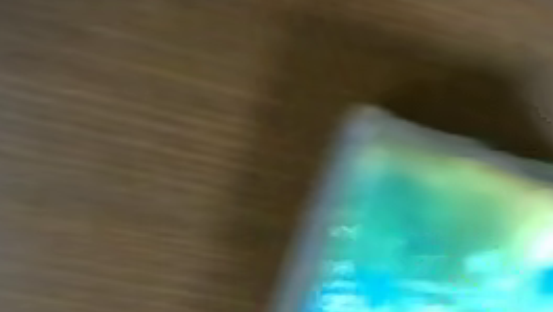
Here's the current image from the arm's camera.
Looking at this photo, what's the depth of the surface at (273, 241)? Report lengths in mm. 151 millimeters
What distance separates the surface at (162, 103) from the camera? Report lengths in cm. 14 centimeters
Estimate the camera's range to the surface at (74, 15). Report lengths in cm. 14 centimeters
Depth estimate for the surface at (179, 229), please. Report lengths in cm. 15 centimeters
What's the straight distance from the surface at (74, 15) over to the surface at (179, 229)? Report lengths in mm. 48 millimeters
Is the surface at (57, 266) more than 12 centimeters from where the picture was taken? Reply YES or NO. YES
